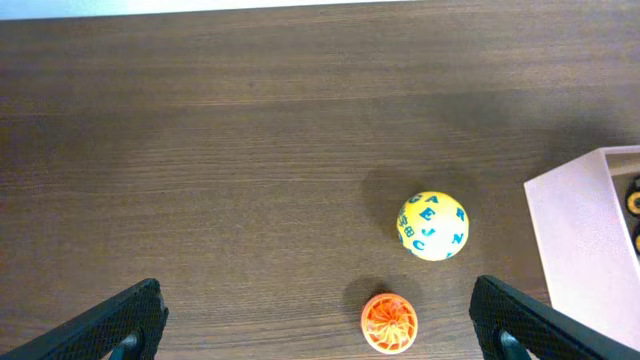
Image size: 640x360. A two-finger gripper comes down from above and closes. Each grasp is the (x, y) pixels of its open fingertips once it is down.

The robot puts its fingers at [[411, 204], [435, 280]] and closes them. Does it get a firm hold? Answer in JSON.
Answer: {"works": false, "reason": "finger_hits_object"}

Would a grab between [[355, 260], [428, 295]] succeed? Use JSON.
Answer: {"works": false, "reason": "misses"}

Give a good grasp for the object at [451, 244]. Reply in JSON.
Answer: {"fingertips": [[405, 189], [451, 267]]}

